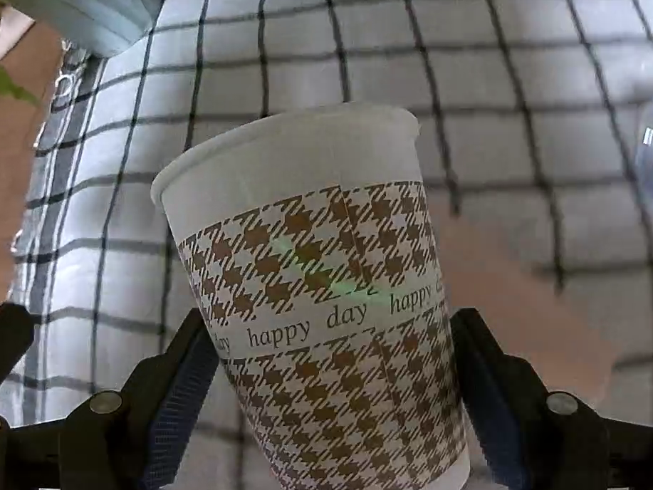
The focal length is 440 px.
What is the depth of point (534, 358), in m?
0.144
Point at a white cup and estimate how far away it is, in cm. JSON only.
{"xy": [296, 216], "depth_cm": 8.0}
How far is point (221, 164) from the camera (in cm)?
8.1
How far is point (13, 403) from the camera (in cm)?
26.4
